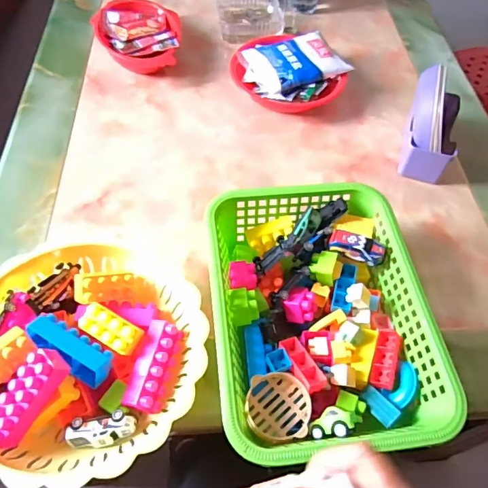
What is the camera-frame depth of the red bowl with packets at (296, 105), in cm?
75.1
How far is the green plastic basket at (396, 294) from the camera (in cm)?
48.9
